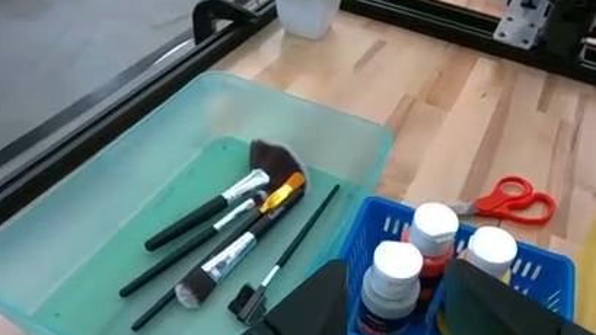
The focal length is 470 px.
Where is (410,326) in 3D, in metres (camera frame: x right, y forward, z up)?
(0.081, 0.326, -0.115)

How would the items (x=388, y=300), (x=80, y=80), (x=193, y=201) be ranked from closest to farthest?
(x=388, y=300) < (x=193, y=201) < (x=80, y=80)

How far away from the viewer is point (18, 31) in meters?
2.37

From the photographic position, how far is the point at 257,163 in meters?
0.44

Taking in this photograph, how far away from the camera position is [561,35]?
557 millimetres

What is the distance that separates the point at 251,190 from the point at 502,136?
27.5 centimetres

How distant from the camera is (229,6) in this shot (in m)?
0.61

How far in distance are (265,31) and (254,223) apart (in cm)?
33.6

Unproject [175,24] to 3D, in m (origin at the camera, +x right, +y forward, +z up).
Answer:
(-0.595, 2.468, 0.706)

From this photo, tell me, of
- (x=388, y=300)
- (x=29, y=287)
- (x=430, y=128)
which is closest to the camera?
(x=388, y=300)

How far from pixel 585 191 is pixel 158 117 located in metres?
0.40

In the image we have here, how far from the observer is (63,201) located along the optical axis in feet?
1.13

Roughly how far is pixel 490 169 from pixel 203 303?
295 mm

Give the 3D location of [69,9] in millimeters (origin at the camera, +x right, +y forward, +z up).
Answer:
(-1126, 2541, 782)

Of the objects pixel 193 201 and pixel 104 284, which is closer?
pixel 104 284

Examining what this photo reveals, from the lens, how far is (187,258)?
0.37 metres

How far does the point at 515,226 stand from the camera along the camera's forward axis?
39.7cm

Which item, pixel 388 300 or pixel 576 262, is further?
pixel 576 262

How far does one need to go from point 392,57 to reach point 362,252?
33.7 cm

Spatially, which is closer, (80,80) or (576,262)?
(576,262)

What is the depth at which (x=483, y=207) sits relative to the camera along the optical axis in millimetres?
405

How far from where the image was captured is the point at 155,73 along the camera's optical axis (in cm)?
52.5

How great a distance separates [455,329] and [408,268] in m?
0.16
